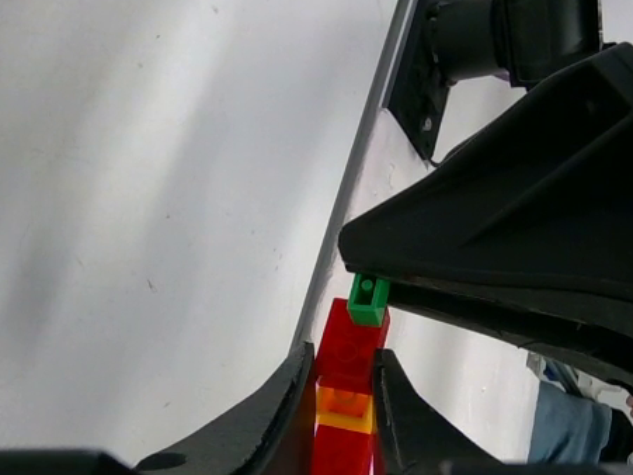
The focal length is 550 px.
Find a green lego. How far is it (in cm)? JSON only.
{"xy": [368, 298], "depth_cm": 15.0}
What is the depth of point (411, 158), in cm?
45.8
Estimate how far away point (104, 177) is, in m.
0.23
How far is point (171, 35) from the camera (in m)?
0.26
